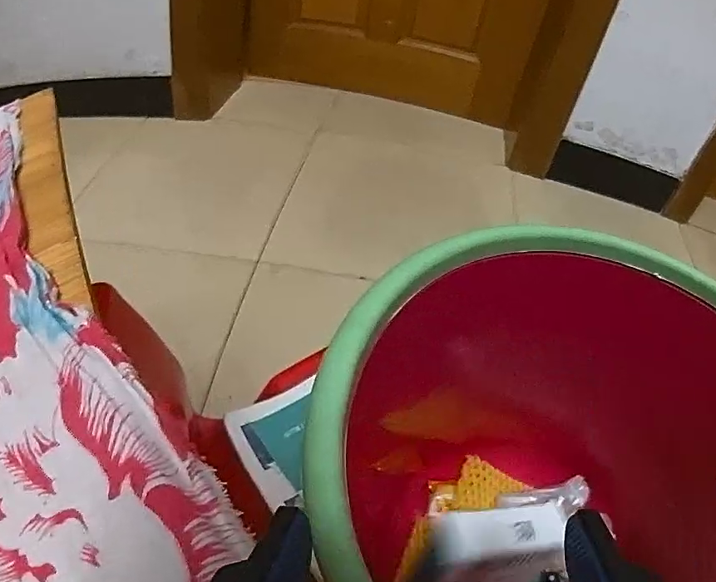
Comparing the spot at (694, 2) with the red bin at (621, 348), the nearer to the camera is the red bin at (621, 348).
Taking depth into account, the spot at (694, 2) and the red bin at (621, 348) are 1026mm apart.
Between the spot at (399, 248) and the spot at (326, 27), the one that comes first in depth is the spot at (399, 248).
Seen from the camera, the spot at (595, 513) lies at a depth of 97mm.
Comparing how far the spot at (155, 105) and the spot at (455, 386) are from the camera, the nearer is the spot at (455, 386).
Relative to the camera, the spot at (533, 4) sits at a depth of 1113mm.
A string stretched from the spot at (595, 513) to the spot at (155, 105) would measure 1442mm.
